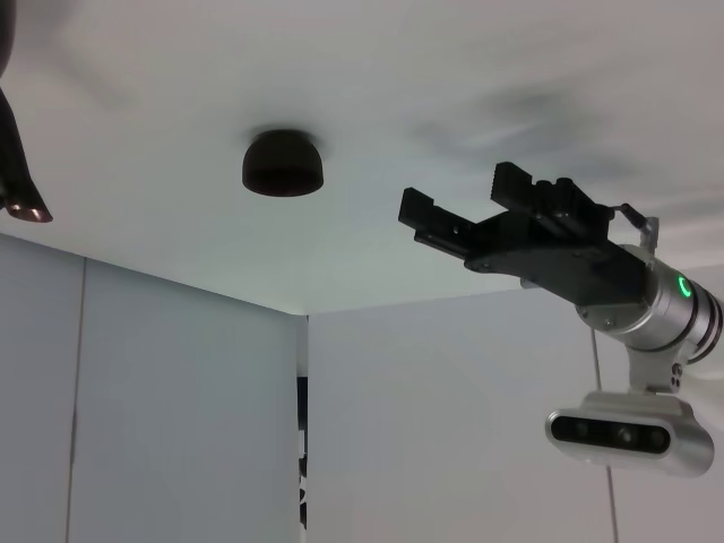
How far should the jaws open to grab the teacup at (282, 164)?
4.9 cm

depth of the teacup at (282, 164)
40.9 cm

